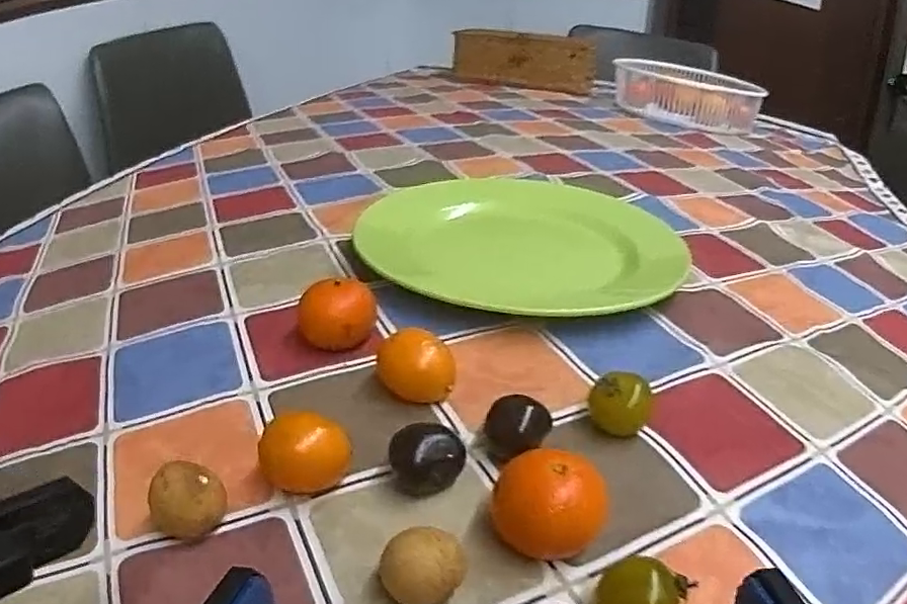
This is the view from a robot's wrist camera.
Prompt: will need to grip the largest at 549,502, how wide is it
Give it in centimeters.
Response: Close to 3.9 centimeters.

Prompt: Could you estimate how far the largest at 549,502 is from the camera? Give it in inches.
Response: The depth is 7.8 inches.

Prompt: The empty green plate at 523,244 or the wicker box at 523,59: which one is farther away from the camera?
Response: The wicker box, it's more distant.

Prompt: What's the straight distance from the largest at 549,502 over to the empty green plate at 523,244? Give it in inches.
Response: I get 10.3 inches.

